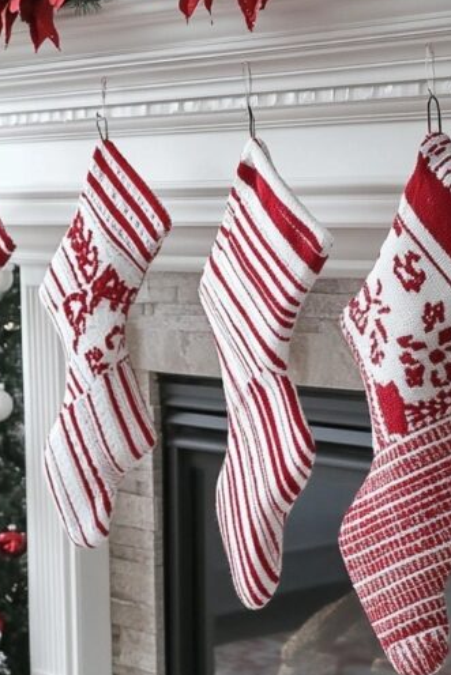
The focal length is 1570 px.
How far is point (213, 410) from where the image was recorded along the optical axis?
3075mm

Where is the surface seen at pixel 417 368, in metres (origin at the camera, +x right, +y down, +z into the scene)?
(0.27, 0.04, 2.19)

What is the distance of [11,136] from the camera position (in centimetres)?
315

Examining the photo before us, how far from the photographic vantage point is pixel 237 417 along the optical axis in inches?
100

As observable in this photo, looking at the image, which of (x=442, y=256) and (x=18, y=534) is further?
(x=18, y=534)

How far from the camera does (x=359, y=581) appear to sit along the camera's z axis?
2269mm

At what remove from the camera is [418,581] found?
218cm

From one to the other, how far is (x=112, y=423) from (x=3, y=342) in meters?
0.85

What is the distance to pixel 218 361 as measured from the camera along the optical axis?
9.82 feet

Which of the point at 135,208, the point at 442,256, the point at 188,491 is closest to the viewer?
the point at 442,256

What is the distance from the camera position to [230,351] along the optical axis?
2532mm

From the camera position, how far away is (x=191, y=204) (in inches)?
111

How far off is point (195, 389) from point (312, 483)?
1.05 feet

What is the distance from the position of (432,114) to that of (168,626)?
1.36 m

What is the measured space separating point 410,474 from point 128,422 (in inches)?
28.2

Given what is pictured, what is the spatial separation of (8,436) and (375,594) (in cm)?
150

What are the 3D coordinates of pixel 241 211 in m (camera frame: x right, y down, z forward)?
(0.03, -0.20, 2.49)

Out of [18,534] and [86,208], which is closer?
[86,208]

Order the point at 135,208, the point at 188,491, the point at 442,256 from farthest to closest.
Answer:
the point at 188,491 > the point at 135,208 > the point at 442,256

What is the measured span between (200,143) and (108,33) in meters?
0.24

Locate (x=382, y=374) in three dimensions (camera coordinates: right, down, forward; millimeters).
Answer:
(222, 53, 2221)

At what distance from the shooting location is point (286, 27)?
7.98ft
